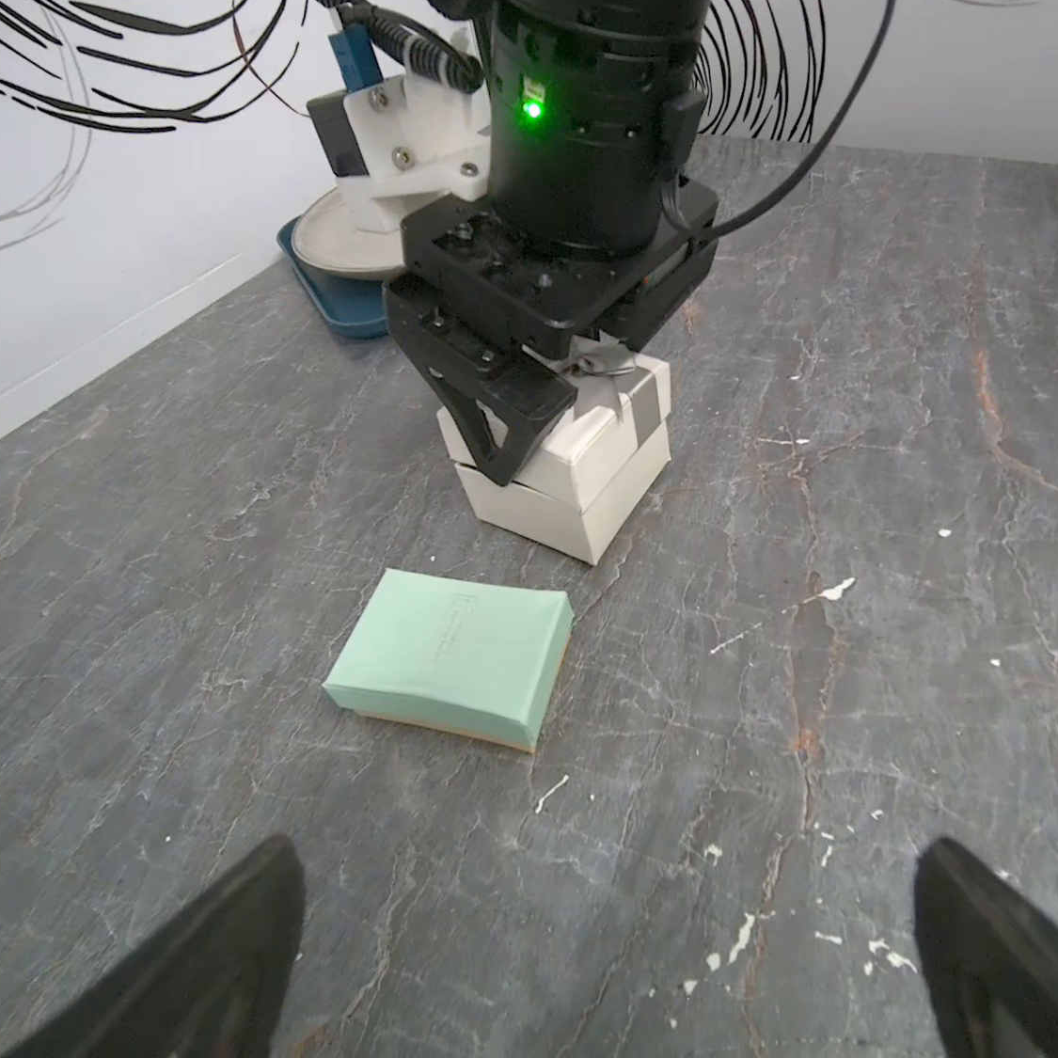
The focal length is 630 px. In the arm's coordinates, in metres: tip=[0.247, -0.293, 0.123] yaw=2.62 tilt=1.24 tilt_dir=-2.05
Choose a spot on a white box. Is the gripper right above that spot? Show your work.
White box: pixel (554, 525)
Spot straight below the gripper: (670, 998)
Error right in the picture: about -0.039 m
Error up in the picture: about 0.155 m
Picture right, in the arm's axes = (cos(yaw), sin(yaw)) = (cos(2.62), sin(2.62)) = (-0.867, 0.498)
Picture up, in the arm's axes = (-sin(yaw), cos(yaw)) = (-0.498, -0.867)
Move = error right * picture right + error up * picture up = -0.039 * (-0.867, 0.498) + 0.155 * (-0.498, -0.867) = (-0.043, -0.154) m
Target = tip + move = (0.247, -0.293) + (-0.043, -0.154) = (0.204, -0.447) m
Distance to move = sqrt((-0.043)^2 + (-0.154)^2) = 0.160 m
Lined up (within 0.02 m)? 0.160 >= 0.02, so no
